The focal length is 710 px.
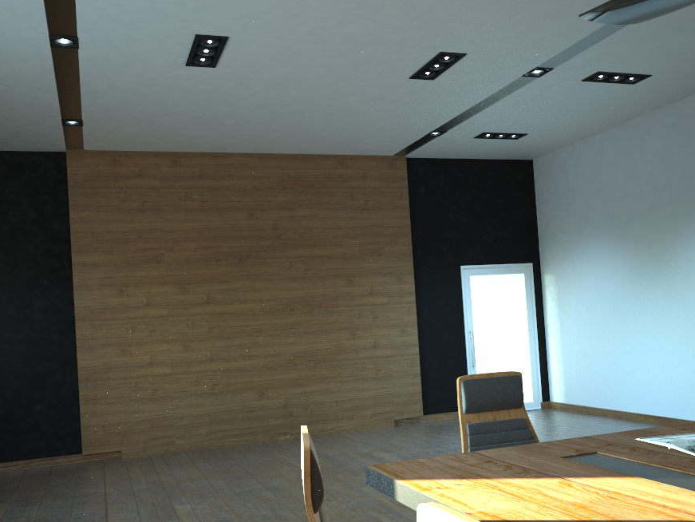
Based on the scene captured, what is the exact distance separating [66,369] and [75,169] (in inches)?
93.5

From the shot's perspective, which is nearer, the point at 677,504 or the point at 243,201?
the point at 677,504

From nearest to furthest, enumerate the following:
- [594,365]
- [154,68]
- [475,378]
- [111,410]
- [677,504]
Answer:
[677,504], [475,378], [154,68], [111,410], [594,365]

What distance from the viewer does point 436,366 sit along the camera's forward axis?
9.89 metres

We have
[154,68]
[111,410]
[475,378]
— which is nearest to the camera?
[475,378]

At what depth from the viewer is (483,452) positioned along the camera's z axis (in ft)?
10.8

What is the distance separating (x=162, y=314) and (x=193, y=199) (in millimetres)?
1479

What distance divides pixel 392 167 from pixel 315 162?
1118 mm

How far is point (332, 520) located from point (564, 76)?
4.74 metres

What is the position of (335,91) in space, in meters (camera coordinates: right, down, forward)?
(-0.12, -1.65, 7.02)

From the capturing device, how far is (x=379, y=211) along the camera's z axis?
9.73 metres

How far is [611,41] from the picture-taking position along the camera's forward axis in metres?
6.25

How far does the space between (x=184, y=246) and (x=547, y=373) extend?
221 inches

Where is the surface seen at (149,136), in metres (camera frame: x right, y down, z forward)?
(-2.25, -1.42, 8.11)

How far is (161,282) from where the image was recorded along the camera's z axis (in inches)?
340

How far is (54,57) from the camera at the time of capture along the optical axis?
226 inches

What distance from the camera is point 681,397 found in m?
8.13

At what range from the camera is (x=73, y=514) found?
5.73 metres

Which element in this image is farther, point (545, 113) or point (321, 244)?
point (321, 244)

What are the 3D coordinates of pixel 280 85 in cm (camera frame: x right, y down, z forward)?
(-63, -164, 675)

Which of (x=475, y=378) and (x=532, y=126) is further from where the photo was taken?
(x=532, y=126)

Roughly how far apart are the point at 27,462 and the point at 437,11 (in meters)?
6.56

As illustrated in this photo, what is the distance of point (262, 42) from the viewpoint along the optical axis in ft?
18.8
